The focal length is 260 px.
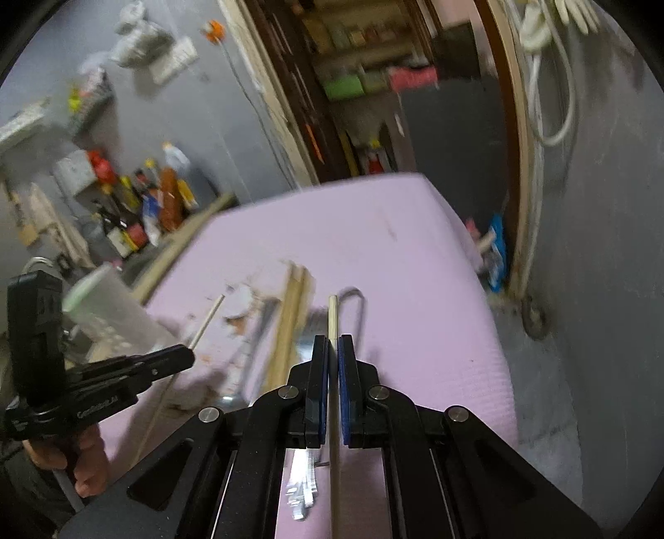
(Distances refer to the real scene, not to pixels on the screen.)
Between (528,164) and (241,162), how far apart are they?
2.868ft

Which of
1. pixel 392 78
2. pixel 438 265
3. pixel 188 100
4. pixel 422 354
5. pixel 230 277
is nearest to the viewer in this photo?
pixel 422 354

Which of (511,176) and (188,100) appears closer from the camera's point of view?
(188,100)

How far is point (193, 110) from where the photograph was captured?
557mm

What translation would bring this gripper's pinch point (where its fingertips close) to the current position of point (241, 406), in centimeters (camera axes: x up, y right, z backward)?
(-7.1, -7.4, -5.3)

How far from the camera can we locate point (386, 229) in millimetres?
297

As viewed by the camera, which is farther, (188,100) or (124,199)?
(124,199)

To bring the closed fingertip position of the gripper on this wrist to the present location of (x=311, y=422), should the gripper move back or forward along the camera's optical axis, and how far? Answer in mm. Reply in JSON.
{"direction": "back", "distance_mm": 65}

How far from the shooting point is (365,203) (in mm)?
363

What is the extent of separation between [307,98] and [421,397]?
1.393 meters

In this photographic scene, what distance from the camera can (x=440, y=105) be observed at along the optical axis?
761 millimetres

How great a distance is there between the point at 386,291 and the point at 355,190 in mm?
239

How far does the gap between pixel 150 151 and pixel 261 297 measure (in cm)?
80.0

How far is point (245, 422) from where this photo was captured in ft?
0.201

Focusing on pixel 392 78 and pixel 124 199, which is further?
pixel 392 78

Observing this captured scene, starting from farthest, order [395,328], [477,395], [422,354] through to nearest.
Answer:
[395,328], [422,354], [477,395]

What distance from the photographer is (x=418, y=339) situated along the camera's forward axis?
0.579 ft

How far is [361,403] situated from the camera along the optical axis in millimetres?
72

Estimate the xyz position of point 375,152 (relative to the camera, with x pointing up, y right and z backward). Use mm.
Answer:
(811, 304, -1512)

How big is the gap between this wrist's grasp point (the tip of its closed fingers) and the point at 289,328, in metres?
0.105

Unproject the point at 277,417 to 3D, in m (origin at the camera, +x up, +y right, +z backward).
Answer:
(-0.040, -0.015, -0.063)

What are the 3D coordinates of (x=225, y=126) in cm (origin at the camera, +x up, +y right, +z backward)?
(43.2, -29.9, -59.8)

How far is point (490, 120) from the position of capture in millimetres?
754

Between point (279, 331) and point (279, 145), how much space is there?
592mm

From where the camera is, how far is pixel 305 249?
320 mm

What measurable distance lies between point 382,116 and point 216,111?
55.96 inches

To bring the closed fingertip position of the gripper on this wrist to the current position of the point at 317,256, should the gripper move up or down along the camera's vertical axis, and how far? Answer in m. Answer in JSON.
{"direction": "up", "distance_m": 0.061}
